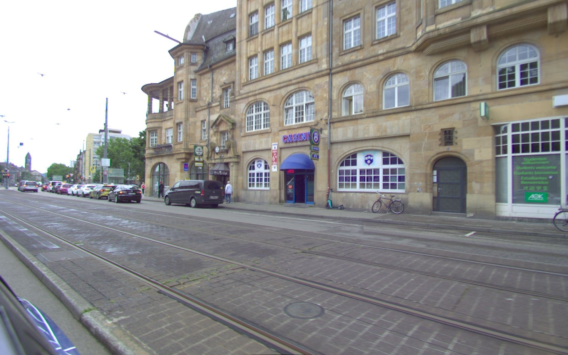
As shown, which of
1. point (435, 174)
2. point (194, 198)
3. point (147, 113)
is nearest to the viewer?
point (435, 174)

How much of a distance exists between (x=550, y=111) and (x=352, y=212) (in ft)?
30.7

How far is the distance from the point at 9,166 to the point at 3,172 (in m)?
2.15

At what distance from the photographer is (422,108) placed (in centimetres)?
1482

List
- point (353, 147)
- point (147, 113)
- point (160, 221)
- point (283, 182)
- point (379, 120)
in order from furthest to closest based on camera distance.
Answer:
point (147, 113) > point (283, 182) > point (353, 147) > point (379, 120) > point (160, 221)

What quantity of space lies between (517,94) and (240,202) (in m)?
18.2

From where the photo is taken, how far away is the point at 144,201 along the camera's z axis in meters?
28.6

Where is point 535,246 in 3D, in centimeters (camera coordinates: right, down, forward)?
(660, 176, 762)

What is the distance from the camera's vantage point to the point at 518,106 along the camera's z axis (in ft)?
40.6

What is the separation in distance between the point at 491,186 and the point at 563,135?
12.4 feet

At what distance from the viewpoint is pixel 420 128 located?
1491 cm

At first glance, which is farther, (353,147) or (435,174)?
(353,147)

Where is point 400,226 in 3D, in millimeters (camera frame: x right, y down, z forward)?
(4917, 1990, 12033)

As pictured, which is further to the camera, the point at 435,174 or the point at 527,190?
the point at 435,174

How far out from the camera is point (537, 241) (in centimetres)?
857

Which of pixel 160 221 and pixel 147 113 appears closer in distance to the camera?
pixel 160 221

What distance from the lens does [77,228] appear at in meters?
8.90

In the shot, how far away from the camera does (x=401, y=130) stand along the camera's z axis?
15.5 m

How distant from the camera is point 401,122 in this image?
1552 centimetres

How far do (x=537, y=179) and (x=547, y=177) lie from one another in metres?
0.31

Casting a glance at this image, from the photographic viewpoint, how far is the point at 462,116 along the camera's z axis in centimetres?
1370

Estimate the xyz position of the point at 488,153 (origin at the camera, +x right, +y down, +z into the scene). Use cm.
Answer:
(922, -101, 1301)

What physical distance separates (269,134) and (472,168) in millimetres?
13087
